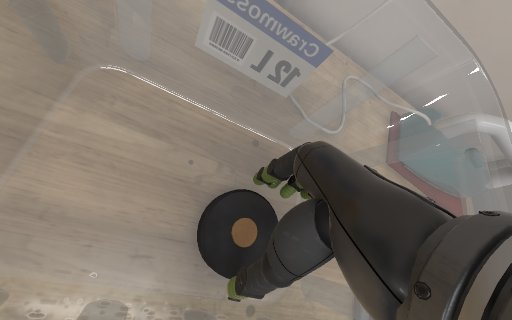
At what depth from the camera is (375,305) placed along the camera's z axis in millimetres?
66

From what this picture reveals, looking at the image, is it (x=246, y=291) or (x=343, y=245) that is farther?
(x=246, y=291)

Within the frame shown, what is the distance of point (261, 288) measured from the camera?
124 mm

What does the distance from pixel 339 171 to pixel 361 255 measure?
0.133ft

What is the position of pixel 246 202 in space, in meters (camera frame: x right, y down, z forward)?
(-0.010, 0.045, 0.217)

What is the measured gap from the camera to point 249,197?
0.722ft

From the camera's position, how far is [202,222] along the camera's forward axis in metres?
0.194

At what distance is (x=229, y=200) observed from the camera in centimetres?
20.9

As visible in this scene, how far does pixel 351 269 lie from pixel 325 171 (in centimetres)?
4.5

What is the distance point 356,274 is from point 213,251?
0.482 feet

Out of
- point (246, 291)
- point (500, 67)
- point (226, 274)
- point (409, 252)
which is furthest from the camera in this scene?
point (500, 67)

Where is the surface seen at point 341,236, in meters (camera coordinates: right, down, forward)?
(0.032, 0.029, 0.077)

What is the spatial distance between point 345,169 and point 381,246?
0.134 ft

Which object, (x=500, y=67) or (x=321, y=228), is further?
(x=500, y=67)

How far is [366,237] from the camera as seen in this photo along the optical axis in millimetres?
70

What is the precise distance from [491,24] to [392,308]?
533mm

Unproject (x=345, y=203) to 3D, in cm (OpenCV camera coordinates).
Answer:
(3.6, 1.7, 8.2)

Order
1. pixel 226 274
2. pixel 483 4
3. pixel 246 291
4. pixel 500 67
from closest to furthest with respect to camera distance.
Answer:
pixel 246 291 < pixel 226 274 < pixel 483 4 < pixel 500 67

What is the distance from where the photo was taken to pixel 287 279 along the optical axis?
0.108 metres

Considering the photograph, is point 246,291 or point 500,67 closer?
point 246,291

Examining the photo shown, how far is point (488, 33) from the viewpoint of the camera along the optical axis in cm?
35.9

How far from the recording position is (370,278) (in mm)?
65
